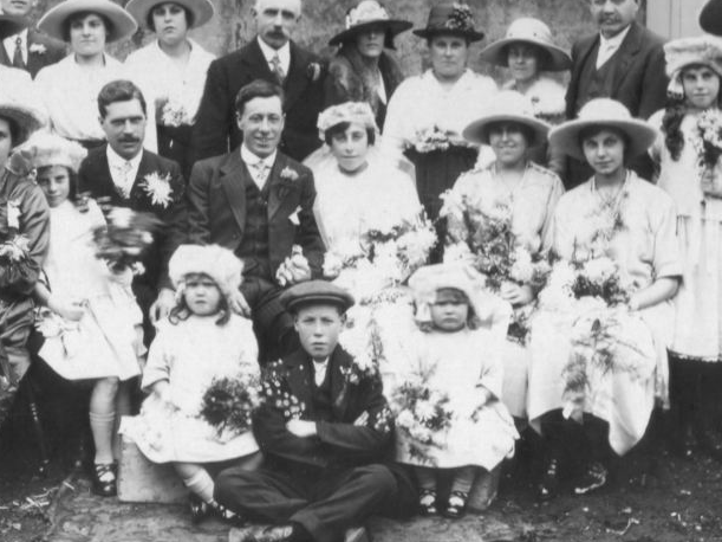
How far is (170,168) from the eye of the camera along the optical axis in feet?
19.7

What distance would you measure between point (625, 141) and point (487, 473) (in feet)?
4.78

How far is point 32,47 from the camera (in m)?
6.37

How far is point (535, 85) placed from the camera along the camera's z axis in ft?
21.1

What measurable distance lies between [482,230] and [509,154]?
0.34m

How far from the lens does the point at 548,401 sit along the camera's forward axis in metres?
5.72

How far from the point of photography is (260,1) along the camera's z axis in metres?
6.29

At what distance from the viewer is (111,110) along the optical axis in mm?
5976

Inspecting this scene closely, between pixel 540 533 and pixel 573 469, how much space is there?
1.03 feet

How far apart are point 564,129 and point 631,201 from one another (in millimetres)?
389

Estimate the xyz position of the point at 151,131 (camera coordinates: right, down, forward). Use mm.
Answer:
(-869, -577, 6223)

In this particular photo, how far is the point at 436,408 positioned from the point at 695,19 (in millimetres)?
2098

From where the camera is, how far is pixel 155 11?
6371 millimetres

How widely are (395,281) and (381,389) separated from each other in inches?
20.6

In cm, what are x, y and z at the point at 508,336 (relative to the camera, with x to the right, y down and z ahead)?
(57, 25, 583)

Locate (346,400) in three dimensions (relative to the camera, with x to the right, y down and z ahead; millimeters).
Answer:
(-52, 472, 5490)

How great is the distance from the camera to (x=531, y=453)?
5769 mm

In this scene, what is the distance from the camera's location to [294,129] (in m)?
6.38
